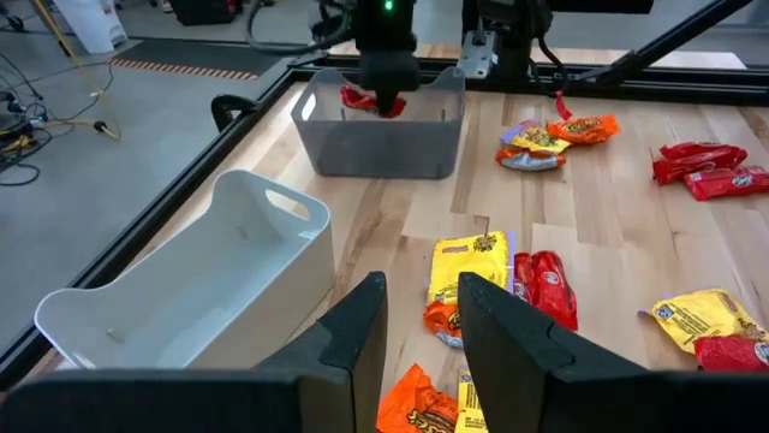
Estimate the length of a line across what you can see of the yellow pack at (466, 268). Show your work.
Physical span ≈ 7.1 cm
Edge pixels: (430, 274), (510, 261)
Span in pixels = √((510 - 430)² + (274 - 261)²) = 81 px
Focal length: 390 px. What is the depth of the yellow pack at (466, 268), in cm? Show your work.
Distance from the camera = focal length × physical span / span in pixels = 390 × 7.1 / 81 = 34.2 cm
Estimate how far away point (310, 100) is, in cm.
49.9
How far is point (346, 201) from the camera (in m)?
0.453
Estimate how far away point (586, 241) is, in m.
0.383
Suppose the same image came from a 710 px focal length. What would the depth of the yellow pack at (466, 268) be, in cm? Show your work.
Distance from the camera = focal length × physical span / span in pixels = 710 × 7.1 / 81 = 62.2 cm
